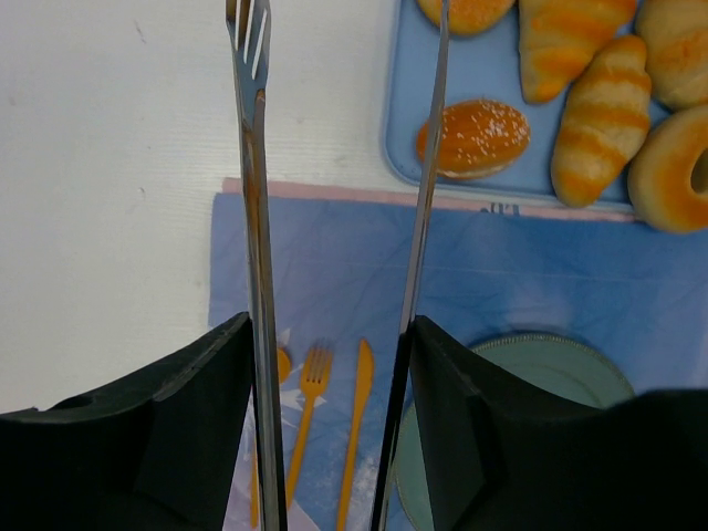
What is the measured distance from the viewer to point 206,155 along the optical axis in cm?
33.1

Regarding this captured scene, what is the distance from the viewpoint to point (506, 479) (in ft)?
0.200

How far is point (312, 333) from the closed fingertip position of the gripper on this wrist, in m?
0.210

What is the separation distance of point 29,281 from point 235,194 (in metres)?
0.178

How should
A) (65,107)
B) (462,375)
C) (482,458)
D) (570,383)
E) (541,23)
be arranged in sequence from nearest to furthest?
(482,458)
(462,375)
(541,23)
(65,107)
(570,383)

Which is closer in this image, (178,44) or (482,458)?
(482,458)

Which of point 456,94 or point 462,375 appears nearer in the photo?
point 462,375

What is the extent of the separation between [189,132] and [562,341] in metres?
0.341

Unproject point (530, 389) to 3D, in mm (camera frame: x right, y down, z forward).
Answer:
(35, 23, 83)

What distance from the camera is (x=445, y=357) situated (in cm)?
10.1

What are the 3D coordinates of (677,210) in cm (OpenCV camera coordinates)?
(24.0, -4.5, 31.2)

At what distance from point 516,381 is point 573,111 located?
0.304 m

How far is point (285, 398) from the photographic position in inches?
14.27

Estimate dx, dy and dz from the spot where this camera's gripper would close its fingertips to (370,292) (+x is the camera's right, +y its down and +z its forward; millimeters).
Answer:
(22, 0, 204)

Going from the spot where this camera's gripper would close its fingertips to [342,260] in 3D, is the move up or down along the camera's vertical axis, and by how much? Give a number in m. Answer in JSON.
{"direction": "up", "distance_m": 0.026}

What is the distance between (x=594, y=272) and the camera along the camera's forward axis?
36.1 cm

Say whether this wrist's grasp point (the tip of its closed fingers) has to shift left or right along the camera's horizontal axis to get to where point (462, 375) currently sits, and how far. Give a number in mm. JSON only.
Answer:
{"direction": "right", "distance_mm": 29}

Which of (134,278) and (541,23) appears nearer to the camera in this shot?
(541,23)

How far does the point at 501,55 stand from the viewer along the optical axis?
0.329m

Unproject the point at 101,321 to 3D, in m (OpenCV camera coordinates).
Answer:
(-0.201, 0.040, 0.346)

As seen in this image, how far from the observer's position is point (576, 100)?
319mm

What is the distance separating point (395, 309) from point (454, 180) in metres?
0.113

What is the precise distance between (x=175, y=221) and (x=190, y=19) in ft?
0.491

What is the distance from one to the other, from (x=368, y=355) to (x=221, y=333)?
0.819 ft

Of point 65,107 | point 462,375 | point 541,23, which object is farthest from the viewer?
point 65,107

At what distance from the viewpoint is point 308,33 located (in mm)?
321

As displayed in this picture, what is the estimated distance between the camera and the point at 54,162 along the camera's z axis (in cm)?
32.5
